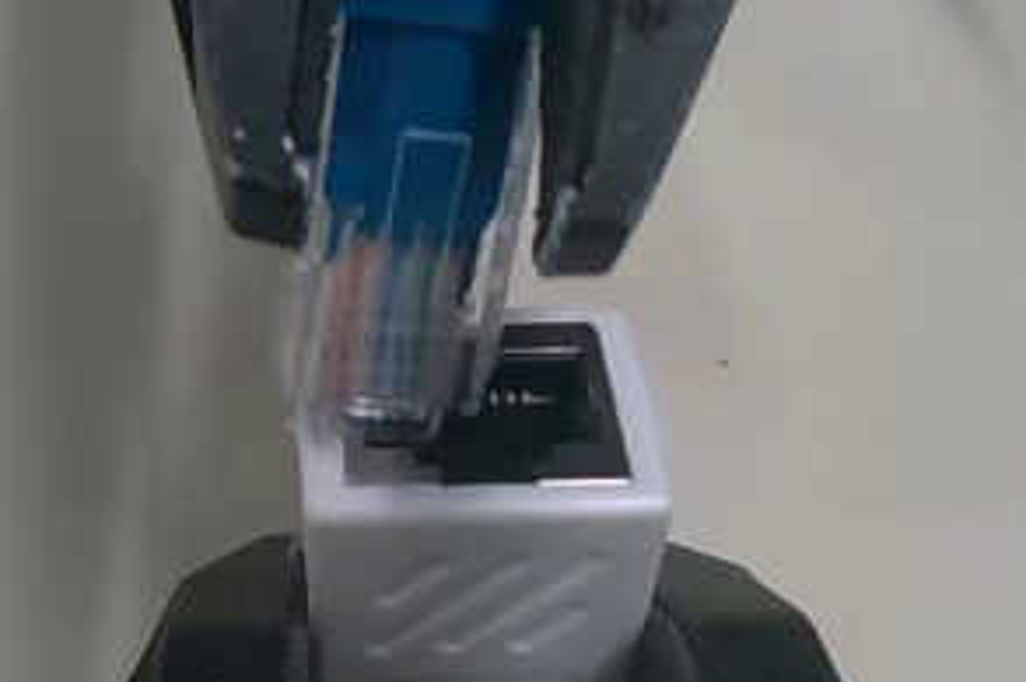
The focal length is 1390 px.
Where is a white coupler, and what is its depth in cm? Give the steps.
Position in the image: (474, 624)
Opposite edges: (305, 590), (658, 569)
Size in pixels = √((658 - 305)² + (590 - 569)²) = 354 px
Real size ≈ 2.0 cm
Depth = focal length · real size / size in pixels = 1390 · 2.0 / 354 = 7.9 cm
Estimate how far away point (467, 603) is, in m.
0.078
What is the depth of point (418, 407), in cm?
7.5
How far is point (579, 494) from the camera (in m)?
0.075
